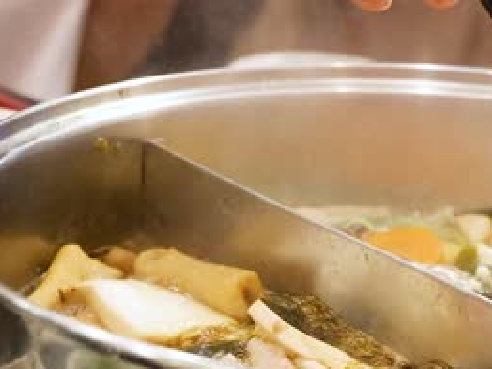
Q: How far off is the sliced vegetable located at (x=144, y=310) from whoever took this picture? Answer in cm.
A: 61.7cm
